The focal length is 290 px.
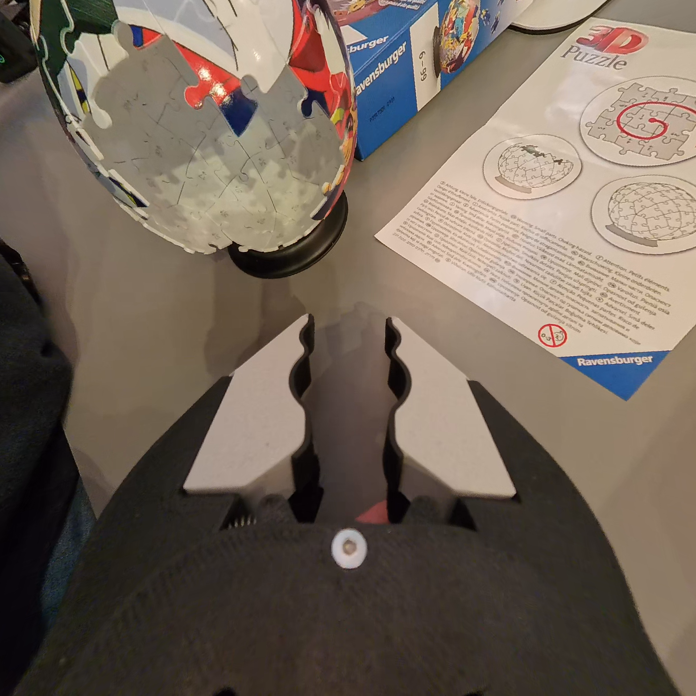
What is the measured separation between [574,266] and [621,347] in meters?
0.044

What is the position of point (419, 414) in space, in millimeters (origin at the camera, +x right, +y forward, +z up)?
(20, 81, -18)

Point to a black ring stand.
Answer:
(289,252)

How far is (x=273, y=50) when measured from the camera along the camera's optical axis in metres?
0.093

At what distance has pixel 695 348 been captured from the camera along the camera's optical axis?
12.3 centimetres

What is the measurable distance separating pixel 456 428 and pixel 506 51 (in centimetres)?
27.3

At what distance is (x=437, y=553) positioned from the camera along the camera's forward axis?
0.049 meters

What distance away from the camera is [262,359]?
0.332ft

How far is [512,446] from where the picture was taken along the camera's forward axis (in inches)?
2.85

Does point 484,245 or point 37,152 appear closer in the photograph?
point 484,245

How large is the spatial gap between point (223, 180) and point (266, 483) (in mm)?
106

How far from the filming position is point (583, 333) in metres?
0.136

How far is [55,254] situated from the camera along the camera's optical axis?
26.4 centimetres

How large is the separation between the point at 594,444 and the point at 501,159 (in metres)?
0.164

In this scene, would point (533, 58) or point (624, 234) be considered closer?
point (624, 234)

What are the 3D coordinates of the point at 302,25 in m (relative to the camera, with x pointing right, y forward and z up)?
(-0.015, 0.097, 0.107)

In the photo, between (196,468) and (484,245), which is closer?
(196,468)

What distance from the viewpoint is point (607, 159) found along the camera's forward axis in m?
0.159
